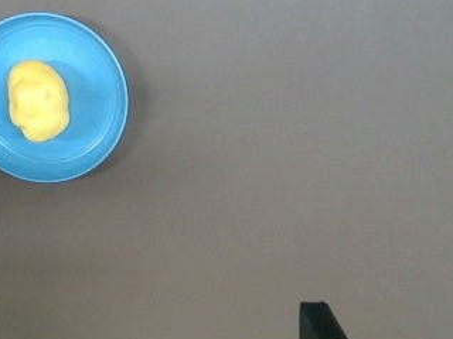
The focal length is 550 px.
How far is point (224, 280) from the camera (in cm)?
68.3
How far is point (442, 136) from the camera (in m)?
0.638
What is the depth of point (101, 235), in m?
0.678
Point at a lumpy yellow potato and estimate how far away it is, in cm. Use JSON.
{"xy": [37, 91], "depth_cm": 59.0}
